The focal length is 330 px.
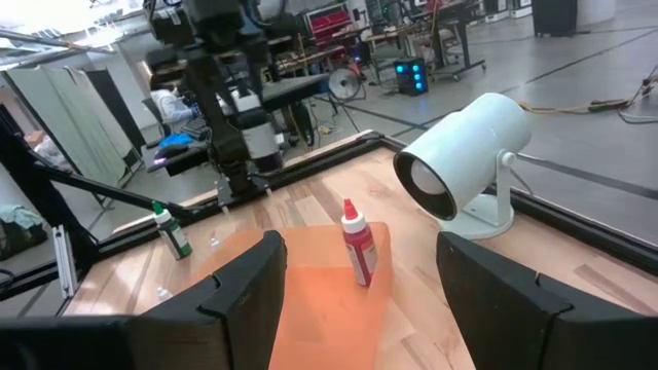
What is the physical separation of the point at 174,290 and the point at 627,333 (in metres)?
0.60

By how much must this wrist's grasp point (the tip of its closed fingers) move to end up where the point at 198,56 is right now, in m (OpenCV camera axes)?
(-0.162, -0.170, 0.275)

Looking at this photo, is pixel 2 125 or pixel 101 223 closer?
pixel 2 125

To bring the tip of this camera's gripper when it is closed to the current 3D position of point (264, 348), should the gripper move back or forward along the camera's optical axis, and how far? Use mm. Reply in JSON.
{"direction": "back", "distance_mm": 26}

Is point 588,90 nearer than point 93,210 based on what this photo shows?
Yes

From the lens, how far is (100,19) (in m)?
4.01

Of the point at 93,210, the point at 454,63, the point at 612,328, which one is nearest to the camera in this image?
the point at 612,328

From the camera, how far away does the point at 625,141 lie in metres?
2.16

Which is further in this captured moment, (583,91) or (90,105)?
(90,105)

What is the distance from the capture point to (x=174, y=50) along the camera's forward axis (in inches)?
14.63

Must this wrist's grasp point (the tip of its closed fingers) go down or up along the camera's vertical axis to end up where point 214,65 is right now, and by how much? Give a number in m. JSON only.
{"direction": "up", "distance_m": 0.162}

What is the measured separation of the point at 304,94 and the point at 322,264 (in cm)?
104.4

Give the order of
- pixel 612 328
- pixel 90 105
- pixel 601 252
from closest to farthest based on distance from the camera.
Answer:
pixel 612 328 < pixel 601 252 < pixel 90 105

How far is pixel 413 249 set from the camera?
464 mm

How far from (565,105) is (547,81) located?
32.59 inches

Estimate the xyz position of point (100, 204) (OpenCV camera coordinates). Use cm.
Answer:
(-239.3, 17.9, 344.4)

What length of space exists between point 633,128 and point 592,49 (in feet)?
7.12

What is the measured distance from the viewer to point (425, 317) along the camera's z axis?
1.176 ft

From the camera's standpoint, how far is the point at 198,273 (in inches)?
17.37

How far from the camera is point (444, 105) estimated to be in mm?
3635

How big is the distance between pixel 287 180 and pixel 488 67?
14.953 ft

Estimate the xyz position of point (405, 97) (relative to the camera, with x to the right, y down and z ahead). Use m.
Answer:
(1.020, -1.208, 4.482)

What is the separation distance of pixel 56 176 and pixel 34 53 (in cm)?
470.8

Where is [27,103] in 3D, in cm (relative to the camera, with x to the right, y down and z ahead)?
(-282.0, -77.9, 307.5)

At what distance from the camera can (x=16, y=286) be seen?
0.70 metres

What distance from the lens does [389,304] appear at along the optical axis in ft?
1.28

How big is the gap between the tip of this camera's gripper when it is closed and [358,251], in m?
0.30
